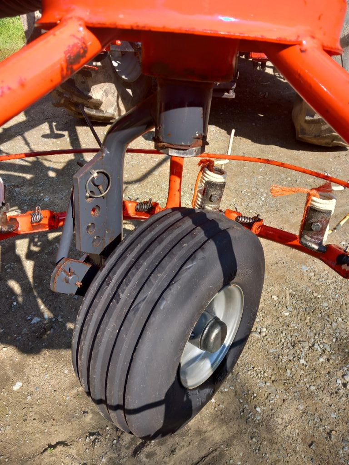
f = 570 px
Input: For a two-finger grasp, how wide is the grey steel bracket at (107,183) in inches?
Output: About 3.6 inches.
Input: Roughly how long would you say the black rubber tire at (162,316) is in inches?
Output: About 16.2 inches.
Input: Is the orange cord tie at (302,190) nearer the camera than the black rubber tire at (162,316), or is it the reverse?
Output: The black rubber tire.
